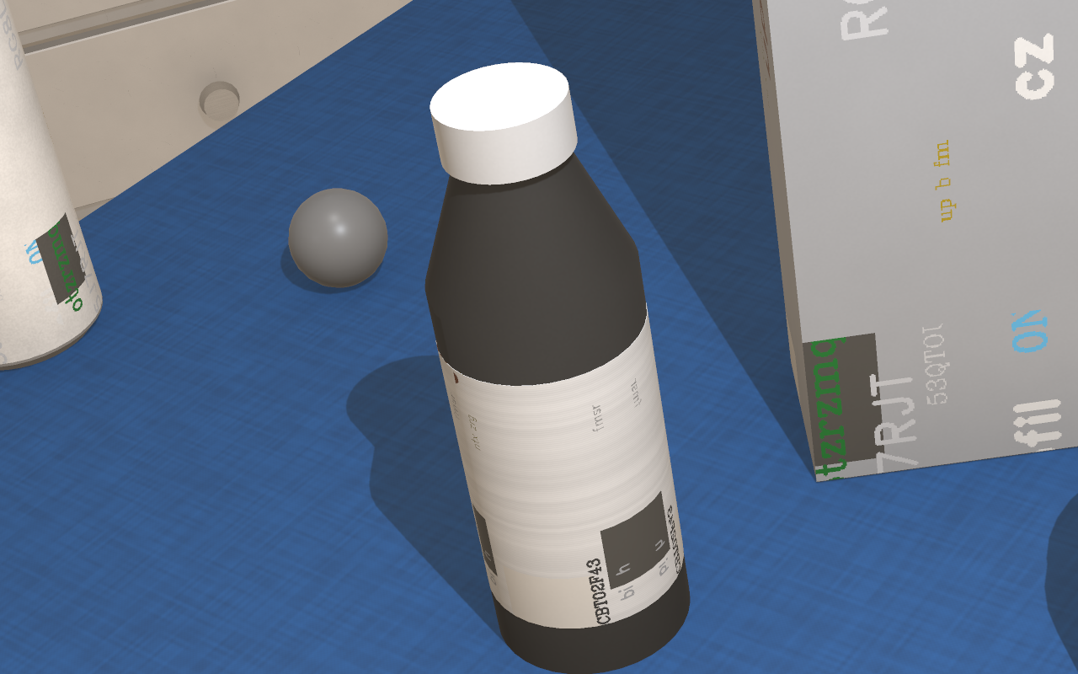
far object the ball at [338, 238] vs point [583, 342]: ball at [338, 238]
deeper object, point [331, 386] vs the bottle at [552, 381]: point [331, 386]
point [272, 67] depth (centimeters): 147.8
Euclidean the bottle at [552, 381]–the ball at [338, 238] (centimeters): 20.6
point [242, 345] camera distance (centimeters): 65.9
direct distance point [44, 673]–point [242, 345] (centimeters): 14.6
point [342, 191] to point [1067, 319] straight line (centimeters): 23.9
